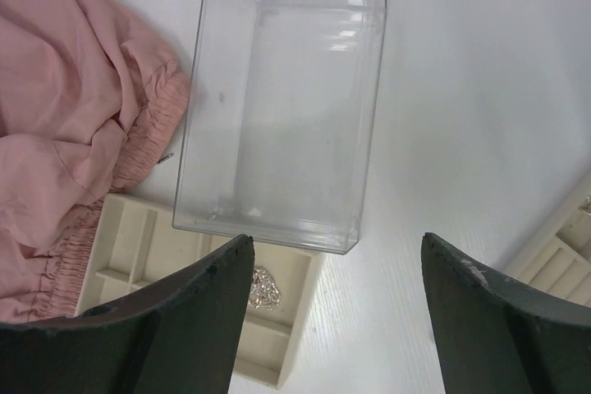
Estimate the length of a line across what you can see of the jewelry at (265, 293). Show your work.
Actual span ~ 3.4 cm
Edge pixels: (263, 307), (269, 273)
Apparent span = sqrt((269 - 263)**2 + (307 - 273)**2) = 35 px
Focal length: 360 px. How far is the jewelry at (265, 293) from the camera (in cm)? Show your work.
Distance from the camera = focal length * actual span / apparent span = 360 * 3.4 / 35 = 35.0 cm
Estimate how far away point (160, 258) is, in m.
0.372
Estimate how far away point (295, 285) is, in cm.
35.2
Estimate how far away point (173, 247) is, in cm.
37.0
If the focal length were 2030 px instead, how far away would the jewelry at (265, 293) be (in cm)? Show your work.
Distance from the camera = focal length * actual span / apparent span = 2030 * 3.4 / 35 = 197.2 cm
